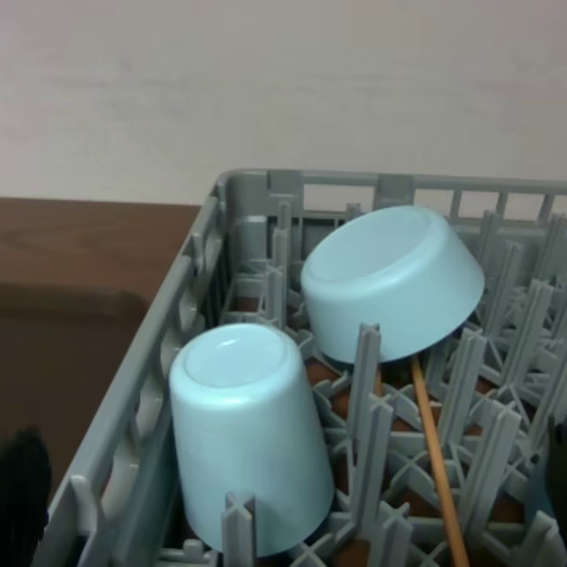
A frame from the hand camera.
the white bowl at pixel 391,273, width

10.2 cm

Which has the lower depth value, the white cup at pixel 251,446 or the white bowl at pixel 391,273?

the white cup

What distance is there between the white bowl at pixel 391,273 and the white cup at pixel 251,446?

12.7 cm

